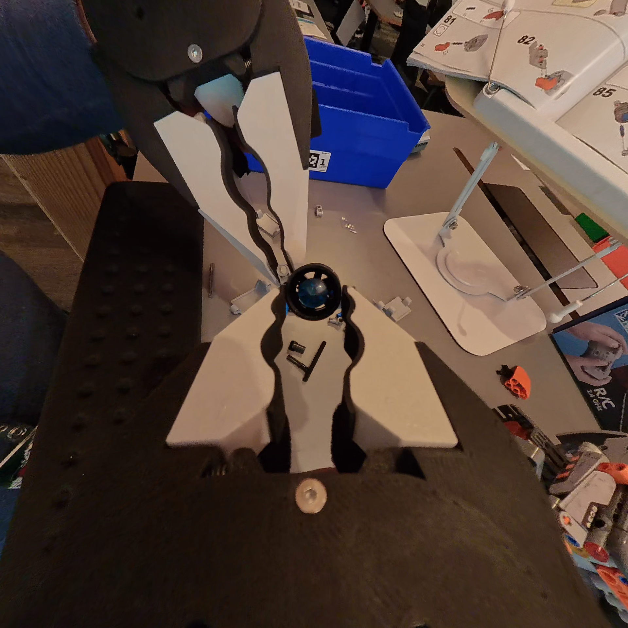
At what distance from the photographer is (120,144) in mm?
384

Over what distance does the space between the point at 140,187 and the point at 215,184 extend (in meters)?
0.225

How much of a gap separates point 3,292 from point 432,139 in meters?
0.714

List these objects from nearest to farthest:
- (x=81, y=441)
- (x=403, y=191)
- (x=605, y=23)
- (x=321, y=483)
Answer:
1. (x=321, y=483)
2. (x=81, y=441)
3. (x=605, y=23)
4. (x=403, y=191)

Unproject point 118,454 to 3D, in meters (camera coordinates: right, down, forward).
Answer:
(-0.044, 0.032, 0.059)

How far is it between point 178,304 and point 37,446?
128 millimetres

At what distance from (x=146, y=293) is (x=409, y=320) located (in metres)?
0.275

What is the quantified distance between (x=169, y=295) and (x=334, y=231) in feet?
0.729

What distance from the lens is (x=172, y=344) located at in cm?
21.8

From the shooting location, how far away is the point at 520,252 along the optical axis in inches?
17.06

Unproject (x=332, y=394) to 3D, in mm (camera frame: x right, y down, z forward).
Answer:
(18, 76, 248)

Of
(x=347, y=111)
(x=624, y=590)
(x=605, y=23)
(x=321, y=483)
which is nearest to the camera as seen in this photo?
(x=321, y=483)

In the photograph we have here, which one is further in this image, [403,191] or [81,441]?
[403,191]

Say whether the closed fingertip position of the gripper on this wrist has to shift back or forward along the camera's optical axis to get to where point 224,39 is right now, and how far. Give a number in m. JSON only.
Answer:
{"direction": "back", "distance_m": 0.043}

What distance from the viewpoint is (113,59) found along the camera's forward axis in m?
0.111

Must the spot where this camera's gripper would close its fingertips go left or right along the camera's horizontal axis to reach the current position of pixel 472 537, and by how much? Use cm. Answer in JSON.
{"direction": "right", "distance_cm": 2.6}

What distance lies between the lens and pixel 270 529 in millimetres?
45

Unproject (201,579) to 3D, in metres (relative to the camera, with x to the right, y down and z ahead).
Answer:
(-0.017, 0.040, 0.040)

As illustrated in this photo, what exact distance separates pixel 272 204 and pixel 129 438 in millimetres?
121

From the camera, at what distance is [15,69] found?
7.02 inches

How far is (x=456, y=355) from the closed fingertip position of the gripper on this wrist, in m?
0.231

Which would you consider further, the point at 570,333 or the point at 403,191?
the point at 403,191

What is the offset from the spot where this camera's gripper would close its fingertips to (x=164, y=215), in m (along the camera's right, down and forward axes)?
(-0.161, -0.091, 0.129)

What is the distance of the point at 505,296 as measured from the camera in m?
0.362

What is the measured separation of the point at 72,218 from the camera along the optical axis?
630 millimetres

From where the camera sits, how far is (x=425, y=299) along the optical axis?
0.335 m

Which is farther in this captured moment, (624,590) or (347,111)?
(347,111)
